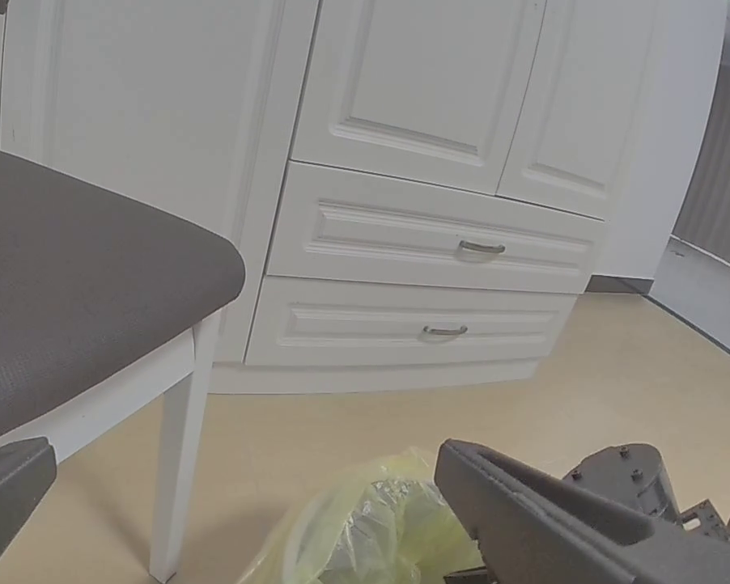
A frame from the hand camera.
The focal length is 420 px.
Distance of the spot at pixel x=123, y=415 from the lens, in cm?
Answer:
21.0 cm
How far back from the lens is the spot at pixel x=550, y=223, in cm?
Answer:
85.6 cm
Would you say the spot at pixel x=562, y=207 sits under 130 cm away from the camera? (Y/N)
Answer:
Y
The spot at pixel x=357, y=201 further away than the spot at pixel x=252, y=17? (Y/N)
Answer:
Y
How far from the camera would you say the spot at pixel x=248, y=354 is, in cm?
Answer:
70.6 cm
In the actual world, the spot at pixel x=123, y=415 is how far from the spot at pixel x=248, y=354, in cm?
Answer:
50.1 cm
